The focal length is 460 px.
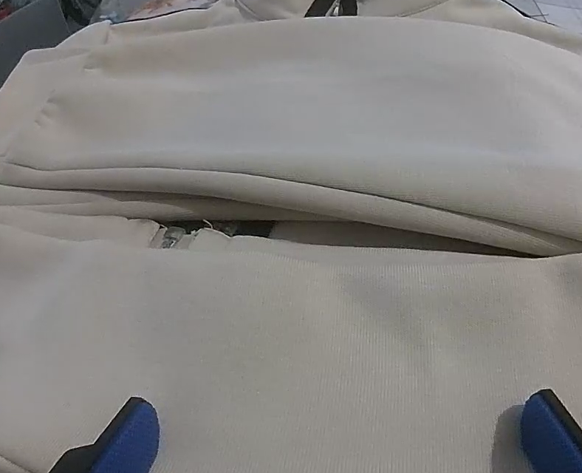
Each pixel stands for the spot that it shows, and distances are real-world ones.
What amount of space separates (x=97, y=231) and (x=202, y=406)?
9.6cm

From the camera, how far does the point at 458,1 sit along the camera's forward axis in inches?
11.28

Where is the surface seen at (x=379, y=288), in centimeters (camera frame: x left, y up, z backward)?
(-2.7, -1.6, -13.9)

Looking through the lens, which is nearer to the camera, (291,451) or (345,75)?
(291,451)

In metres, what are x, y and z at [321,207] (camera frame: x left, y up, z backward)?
(-0.010, 0.010, -0.159)

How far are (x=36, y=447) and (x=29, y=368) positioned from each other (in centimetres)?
3.1

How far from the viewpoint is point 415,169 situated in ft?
0.512

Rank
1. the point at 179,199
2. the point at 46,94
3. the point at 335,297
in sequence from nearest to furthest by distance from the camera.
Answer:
1. the point at 335,297
2. the point at 179,199
3. the point at 46,94

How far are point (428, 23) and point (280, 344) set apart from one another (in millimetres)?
214

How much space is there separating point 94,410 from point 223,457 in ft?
0.144

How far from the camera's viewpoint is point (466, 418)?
0.349 feet

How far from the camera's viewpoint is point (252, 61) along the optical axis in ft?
0.803

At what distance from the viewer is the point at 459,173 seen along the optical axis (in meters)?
0.152

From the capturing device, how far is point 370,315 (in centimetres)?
13.3

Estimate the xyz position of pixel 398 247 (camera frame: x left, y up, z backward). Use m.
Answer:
(-0.036, -0.004, -0.151)

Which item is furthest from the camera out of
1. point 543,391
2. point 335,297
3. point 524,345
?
point 335,297

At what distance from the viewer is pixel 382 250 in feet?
0.495

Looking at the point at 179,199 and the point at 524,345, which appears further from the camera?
the point at 179,199

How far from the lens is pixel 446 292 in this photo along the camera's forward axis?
0.134 metres

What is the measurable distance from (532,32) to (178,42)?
235 mm

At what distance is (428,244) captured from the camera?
153 millimetres

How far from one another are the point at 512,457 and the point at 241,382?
0.076 metres

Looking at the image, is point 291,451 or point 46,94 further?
point 46,94
